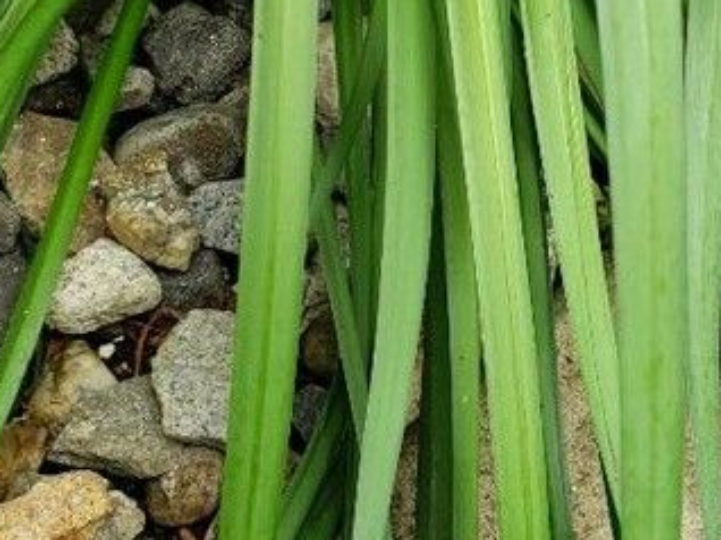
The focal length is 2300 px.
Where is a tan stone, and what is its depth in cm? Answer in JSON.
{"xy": [46, 520], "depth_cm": 50.8}
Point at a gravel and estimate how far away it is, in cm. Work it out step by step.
Position in the image: (119, 434)
Opposite edges: (62, 432), (184, 445)
Apparent span = sqrt((184 - 62)**2 + (445 - 432)**2) = 123 px
True span ~ 2.8 cm
Depth = focal length * true span / apparent span = 2300 * 2.8 / 123 = 52.4 cm
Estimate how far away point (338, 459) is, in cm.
51.1
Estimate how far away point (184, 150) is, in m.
0.567
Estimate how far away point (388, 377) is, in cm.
45.4
